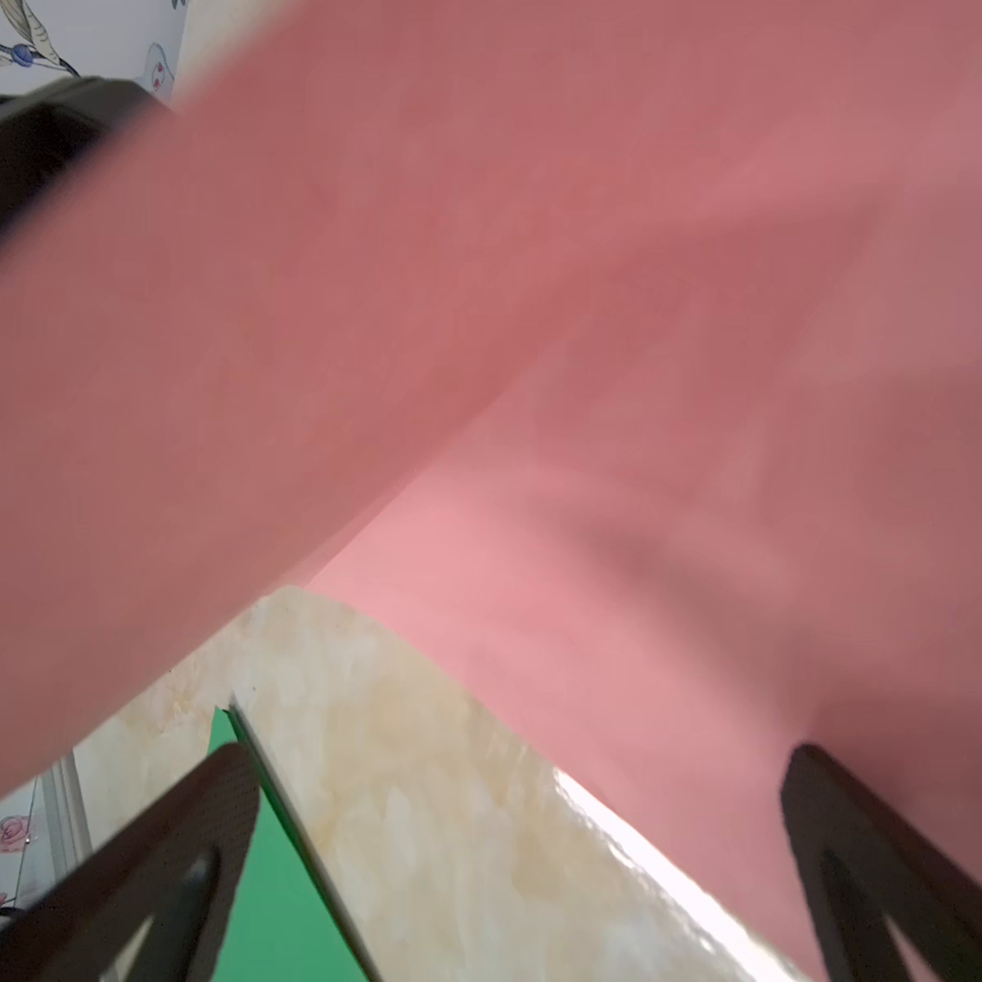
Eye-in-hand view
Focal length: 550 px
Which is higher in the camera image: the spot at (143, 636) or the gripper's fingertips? The spot at (143, 636).
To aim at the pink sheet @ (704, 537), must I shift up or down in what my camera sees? up
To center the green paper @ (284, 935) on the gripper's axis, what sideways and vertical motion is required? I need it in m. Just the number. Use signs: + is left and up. [0.087, -0.143]
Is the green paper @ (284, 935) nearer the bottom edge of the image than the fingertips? Yes.
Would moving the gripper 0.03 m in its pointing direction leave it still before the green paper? Yes.
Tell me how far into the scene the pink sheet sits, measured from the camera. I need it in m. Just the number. 0.110
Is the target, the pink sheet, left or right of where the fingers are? right
